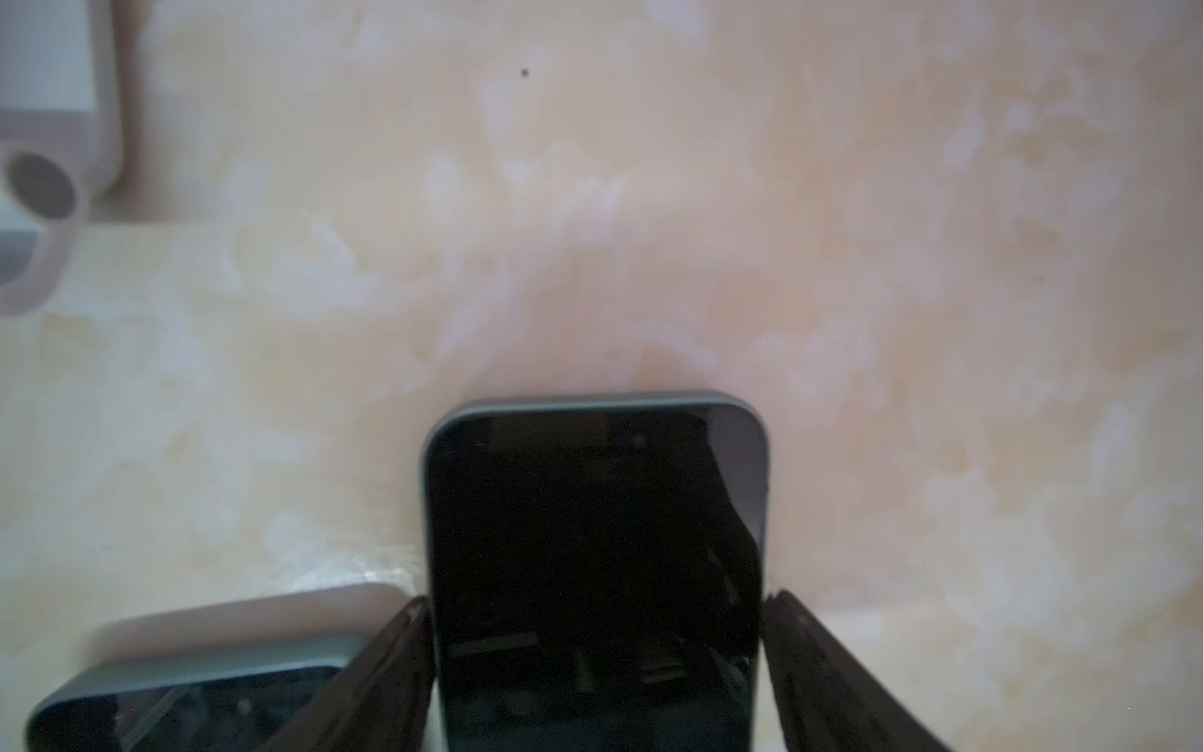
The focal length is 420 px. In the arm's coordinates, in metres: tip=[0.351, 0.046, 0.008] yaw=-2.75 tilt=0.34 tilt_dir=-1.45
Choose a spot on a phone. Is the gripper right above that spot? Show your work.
Phone: pixel (596, 496)
Where the gripper would land: (593, 618)
Offset right in the image ≈ 0.000 m
Offset up in the image ≈ 0.031 m
Image right, in the arm's axes = (cos(yaw), sin(yaw)) = (cos(-2.75), sin(-2.75)) = (-0.924, -0.382)
Image up, in the arm's axes = (-sin(yaw), cos(yaw)) = (0.382, -0.924)
Move = offset right × image right + offset up × image up = 0.000 × (-0.924, -0.382) + 0.031 × (0.382, -0.924) = (0.012, -0.029) m
New position = tip + move = (0.351, 0.046) + (0.012, -0.029) = (0.363, 0.017) m
Length of the move = √(0.012² + (-0.029)²) = 0.031 m
Lined up (within 0.02 m)? 0.031 ≥ 0.02, so no
